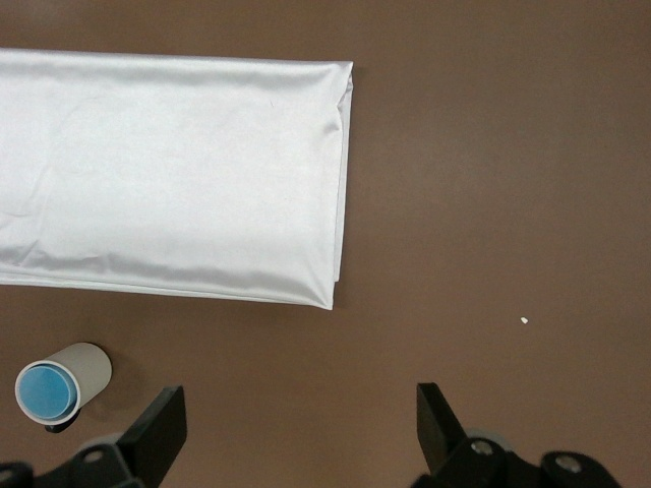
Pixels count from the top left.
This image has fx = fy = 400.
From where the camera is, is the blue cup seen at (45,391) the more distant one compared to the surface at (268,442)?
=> No.
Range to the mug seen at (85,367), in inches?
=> Around 22.6 inches.
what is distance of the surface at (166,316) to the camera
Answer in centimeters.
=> The camera is 61.4 centimeters from the surface at (166,316).
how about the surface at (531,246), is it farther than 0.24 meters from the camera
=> Yes.
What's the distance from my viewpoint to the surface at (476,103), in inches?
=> Somewhere near 21.6 inches.
